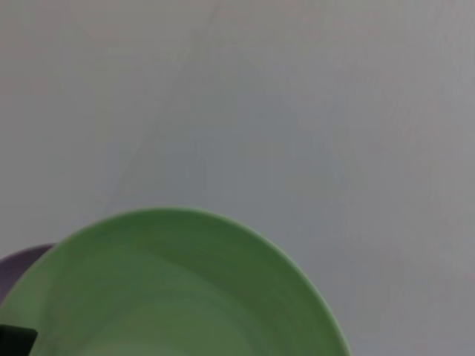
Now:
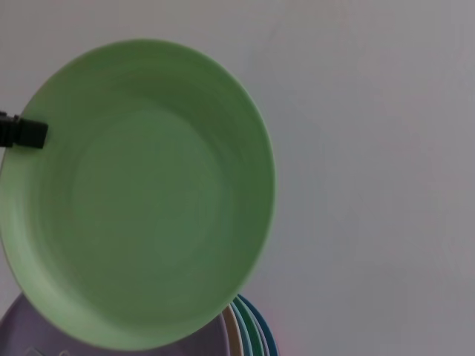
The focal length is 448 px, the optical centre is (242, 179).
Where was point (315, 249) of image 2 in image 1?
[265, 234]
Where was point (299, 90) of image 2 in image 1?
[243, 72]
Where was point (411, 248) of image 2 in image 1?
[357, 228]
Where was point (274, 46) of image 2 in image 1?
[216, 26]
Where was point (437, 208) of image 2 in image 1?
[381, 187]
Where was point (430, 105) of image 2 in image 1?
[372, 84]
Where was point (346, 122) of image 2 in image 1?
[291, 104]
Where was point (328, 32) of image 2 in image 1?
[270, 11]
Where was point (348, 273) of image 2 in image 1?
[298, 255]
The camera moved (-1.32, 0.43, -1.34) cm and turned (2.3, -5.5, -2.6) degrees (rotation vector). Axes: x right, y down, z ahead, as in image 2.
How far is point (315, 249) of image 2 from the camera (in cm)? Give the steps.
Match in image 1: (265, 234)
Lens distortion: small
Corrected for the turn = (265, 234) rotated by (-2.3, 5.5, 2.6) degrees = (306, 255)
Shift in x = 306 - 315 = -9 px, too small to triangulate
Depth ≈ 53.4 cm
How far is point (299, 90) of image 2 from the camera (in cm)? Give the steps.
Match in image 1: (243, 72)
Lens distortion: small
Corrected for the turn = (243, 72) rotated by (-2.3, 5.5, 2.6) degrees = (290, 91)
Shift in x = 290 - 299 = -9 px, too small to triangulate
Depth ≈ 62.0 cm
